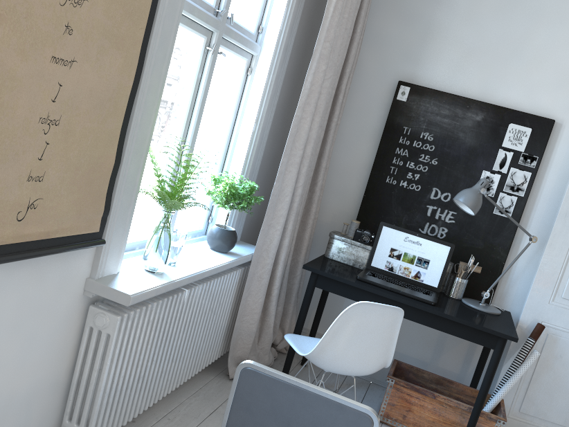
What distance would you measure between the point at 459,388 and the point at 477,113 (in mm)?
1645

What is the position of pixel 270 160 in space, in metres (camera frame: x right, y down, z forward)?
(-0.08, -0.32, 3.68)

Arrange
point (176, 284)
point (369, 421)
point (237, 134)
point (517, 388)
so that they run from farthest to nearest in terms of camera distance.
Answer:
1. point (517, 388)
2. point (237, 134)
3. point (176, 284)
4. point (369, 421)

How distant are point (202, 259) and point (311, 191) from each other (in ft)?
3.66

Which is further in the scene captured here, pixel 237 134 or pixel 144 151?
pixel 237 134

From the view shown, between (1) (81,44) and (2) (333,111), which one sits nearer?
(1) (81,44)

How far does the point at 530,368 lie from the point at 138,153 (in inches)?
106

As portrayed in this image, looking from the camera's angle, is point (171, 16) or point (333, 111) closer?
point (171, 16)

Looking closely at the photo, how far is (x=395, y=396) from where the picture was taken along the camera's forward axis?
3401 millimetres

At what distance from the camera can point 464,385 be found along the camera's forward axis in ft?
11.7

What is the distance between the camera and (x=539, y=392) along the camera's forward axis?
3616 millimetres

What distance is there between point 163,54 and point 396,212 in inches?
84.1

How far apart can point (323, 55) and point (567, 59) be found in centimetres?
151

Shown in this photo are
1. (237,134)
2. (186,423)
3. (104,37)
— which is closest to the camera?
(104,37)

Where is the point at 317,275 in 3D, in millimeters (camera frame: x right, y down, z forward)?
(181, 343, 3363)

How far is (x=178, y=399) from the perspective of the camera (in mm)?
3050

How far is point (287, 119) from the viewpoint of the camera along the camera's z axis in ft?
12.3

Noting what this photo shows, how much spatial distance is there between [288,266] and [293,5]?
1461mm

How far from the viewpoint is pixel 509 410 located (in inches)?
144

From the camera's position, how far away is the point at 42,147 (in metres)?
1.68

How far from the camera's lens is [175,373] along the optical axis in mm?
2842

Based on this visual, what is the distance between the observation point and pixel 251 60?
3.21m

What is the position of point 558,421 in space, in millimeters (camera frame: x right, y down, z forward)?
(1636, 1241, 3618)
